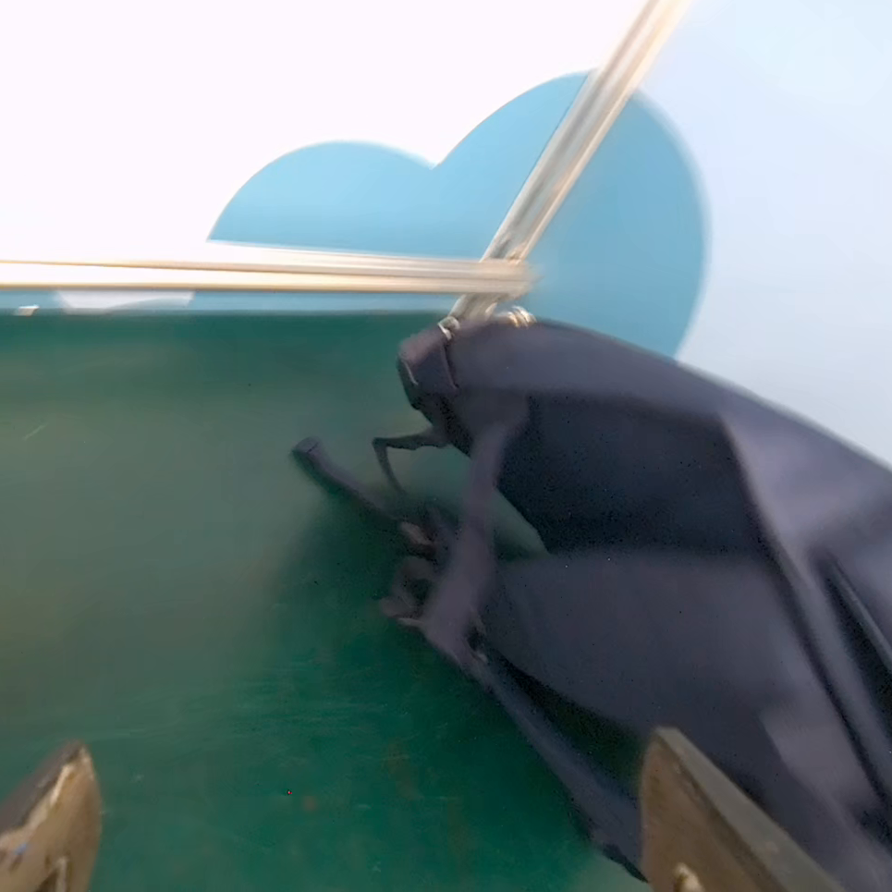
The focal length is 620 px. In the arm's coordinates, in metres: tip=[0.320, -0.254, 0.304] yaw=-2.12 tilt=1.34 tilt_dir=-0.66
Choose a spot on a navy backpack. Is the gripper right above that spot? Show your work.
Navy backpack: pixel (760, 535)
Where the gripper would land: below the picture
Gap right in the picture ≈ 0.180 m
Gap up in the picture ≈ 0.101 m
Picture right, in the arm's axes = (cos(yaw), sin(yaw)) = (cos(-2.12), sin(-2.12)) = (-0.522, -0.853)
Picture up, in the arm's axes = (-sin(yaw), cos(yaw)) = (0.853, -0.522)
Move = gap right · picture right + gap up · picture up = 0.180 · (-0.522, -0.853) + 0.101 · (0.853, -0.522) = (-0.008, -0.206) m
Goal = tip + move = (0.320, -0.254) + (-0.008, -0.206) = (0.312, -0.460) m
Distance to move = √((-0.008)² + (-0.206)²) = 0.206 m
Lined up (within 0.02 m)? 0.206 ≥ 0.02, so no
